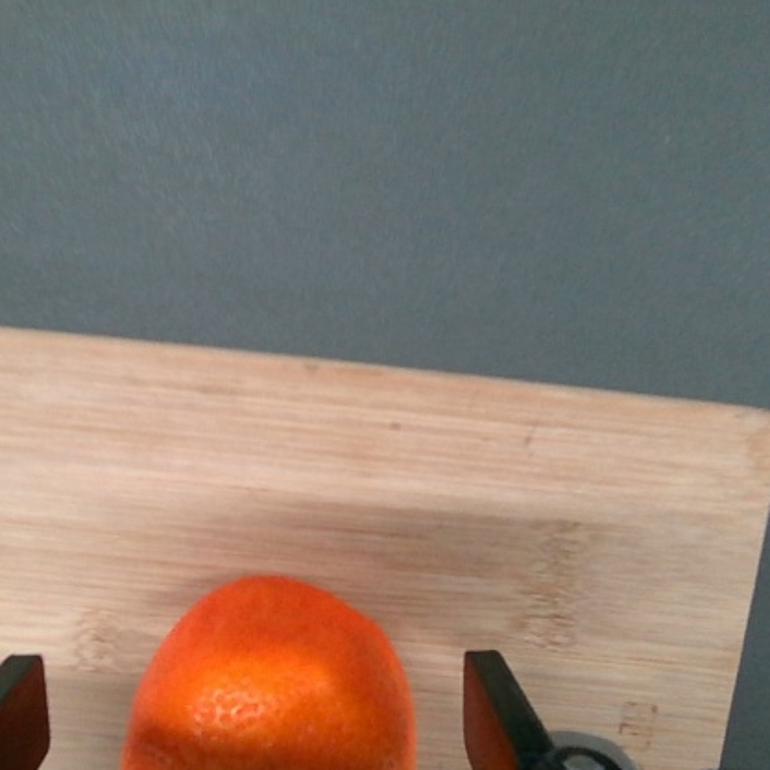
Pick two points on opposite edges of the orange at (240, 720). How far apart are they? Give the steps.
Physical span ~ 6.2 cm
Edges: (130, 720), (412, 720)
Span in the image = 412 - 130 = 282 px
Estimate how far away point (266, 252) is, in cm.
19.7
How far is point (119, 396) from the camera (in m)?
0.19
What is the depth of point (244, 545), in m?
0.19
